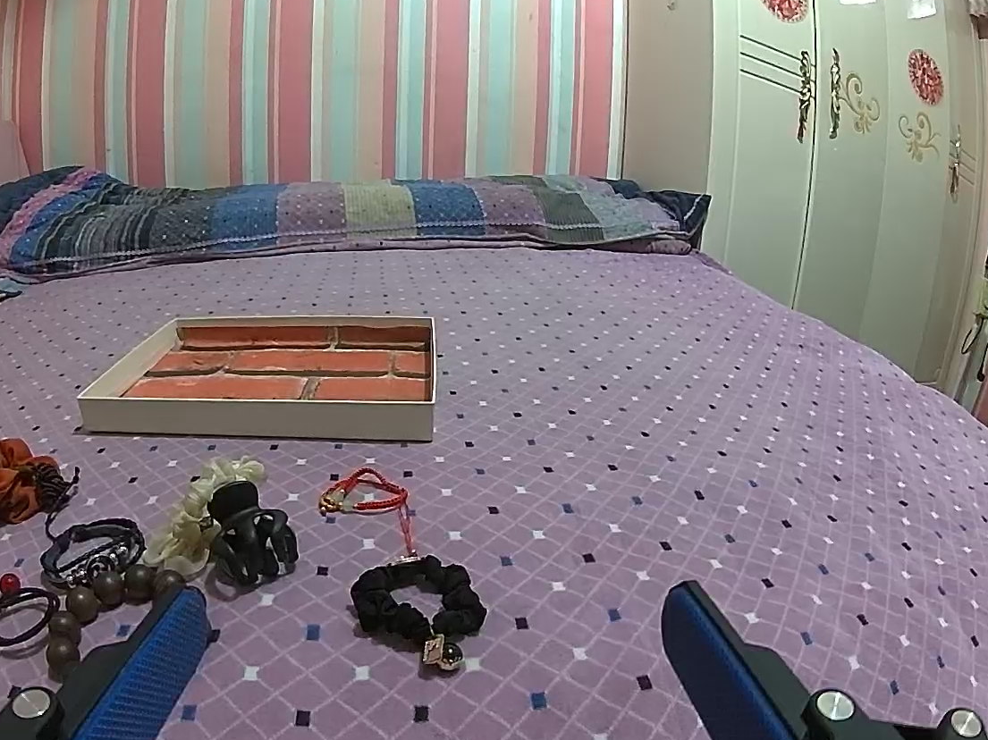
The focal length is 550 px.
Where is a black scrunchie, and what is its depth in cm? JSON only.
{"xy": [382, 613], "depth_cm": 26.3}
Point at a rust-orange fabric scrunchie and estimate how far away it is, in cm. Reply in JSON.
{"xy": [4, 491], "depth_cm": 31.1}
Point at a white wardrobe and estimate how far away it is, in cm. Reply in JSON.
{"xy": [843, 169], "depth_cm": 124.2}
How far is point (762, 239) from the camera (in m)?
1.356
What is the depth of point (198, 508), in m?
0.287
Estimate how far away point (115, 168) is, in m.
1.625
